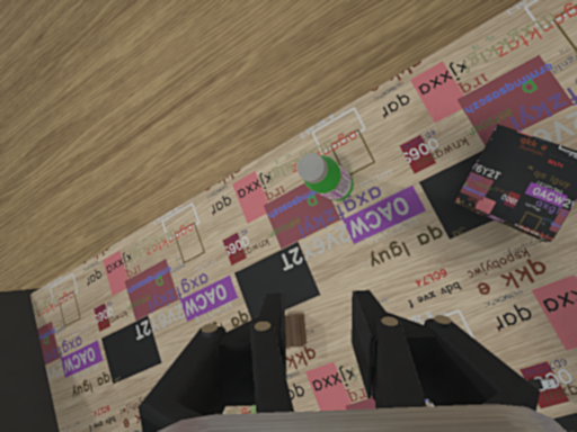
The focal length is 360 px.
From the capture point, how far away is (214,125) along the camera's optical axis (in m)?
1.479

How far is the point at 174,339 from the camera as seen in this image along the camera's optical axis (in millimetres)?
566

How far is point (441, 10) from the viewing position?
1.180m

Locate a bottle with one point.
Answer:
(325, 177)

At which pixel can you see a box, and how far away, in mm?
(523, 182), 380 mm

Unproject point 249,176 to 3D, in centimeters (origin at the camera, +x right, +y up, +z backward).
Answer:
(-5.8, 6.0, -54.2)

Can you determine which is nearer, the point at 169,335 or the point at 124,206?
the point at 169,335

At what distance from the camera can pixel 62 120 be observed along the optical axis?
6.042 ft

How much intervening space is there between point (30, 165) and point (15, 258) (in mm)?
487

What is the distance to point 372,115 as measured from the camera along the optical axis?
47.9 centimetres

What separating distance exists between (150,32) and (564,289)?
183.3cm

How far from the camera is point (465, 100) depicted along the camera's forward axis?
437 mm

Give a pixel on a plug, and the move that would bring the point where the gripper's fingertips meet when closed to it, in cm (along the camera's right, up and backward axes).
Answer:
(543, 383), offset (25.3, -13.6, -24.4)

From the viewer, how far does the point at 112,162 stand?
1681 mm

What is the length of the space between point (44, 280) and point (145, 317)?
5.050 ft

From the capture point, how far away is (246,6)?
1476 mm

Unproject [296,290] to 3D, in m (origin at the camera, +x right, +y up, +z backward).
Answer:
(0.012, -0.103, -0.496)

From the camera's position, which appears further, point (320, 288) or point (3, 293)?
point (3, 293)

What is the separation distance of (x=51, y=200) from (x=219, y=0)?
1.257 meters

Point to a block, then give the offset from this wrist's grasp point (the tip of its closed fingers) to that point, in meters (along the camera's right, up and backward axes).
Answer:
(295,330), offset (-0.001, -0.111, -0.338)

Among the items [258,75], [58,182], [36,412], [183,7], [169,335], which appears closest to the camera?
[169,335]
